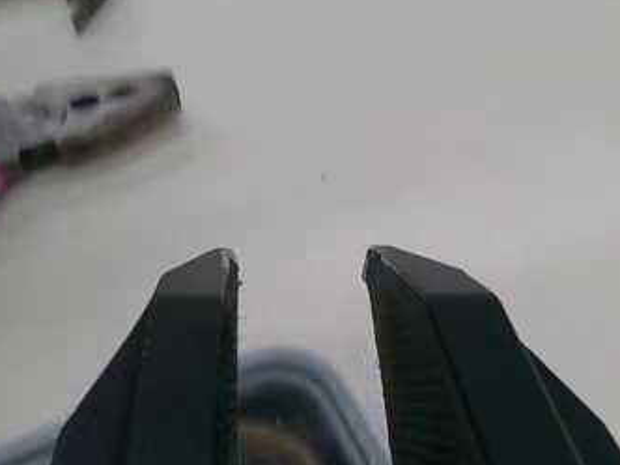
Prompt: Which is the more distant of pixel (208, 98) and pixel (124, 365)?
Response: Pixel (208, 98)

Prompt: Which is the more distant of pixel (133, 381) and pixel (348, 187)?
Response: Pixel (348, 187)

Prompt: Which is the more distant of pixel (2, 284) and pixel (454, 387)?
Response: Pixel (2, 284)

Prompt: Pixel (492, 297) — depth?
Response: 3.1 in

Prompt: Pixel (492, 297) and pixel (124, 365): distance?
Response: 1.6 in

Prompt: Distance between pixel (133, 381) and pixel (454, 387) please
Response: 1.2 in

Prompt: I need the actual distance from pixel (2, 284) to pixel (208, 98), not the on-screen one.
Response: 3.4 in

